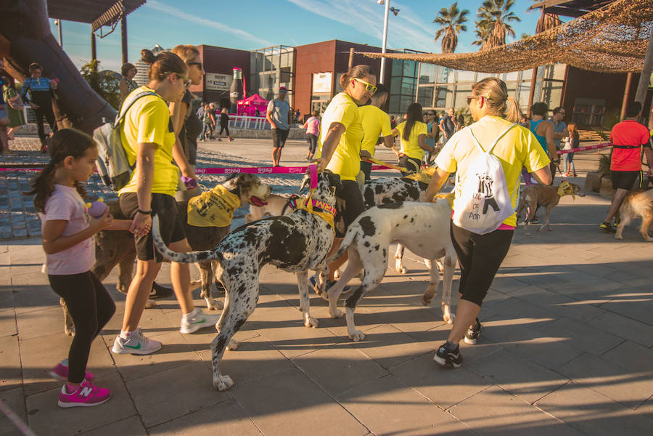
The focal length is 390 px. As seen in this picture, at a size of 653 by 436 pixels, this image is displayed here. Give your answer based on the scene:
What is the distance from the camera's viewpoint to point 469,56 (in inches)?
474

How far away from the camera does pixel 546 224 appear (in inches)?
279

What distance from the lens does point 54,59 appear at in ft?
36.0

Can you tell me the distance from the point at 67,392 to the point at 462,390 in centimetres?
255

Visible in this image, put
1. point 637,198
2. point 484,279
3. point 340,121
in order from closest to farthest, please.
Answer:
point 484,279, point 340,121, point 637,198

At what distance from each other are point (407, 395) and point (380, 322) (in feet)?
3.54

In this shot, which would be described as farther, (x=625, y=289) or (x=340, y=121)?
(x=625, y=289)

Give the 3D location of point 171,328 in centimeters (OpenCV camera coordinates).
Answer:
(-136, 97, 345)

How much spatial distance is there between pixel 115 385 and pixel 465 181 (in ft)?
9.16

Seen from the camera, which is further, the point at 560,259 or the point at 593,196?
the point at 593,196

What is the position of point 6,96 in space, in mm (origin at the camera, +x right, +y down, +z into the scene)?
(-8615, -3276, 10617)

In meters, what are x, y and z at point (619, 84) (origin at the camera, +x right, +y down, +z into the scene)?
(21.11, -9.60, 28.41)

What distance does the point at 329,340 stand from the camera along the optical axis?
335 centimetres

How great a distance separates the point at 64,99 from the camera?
35.8 ft

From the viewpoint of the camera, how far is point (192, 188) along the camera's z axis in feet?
12.6

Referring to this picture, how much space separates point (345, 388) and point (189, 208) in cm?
210

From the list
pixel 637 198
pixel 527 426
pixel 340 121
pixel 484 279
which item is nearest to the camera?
pixel 527 426

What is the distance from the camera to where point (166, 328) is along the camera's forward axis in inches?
136

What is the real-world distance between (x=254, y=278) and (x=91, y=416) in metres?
1.25

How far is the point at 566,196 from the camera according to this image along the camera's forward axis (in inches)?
403

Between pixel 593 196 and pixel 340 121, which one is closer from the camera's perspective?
pixel 340 121

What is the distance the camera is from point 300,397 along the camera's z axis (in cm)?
259

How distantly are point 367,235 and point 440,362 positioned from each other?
3.88ft
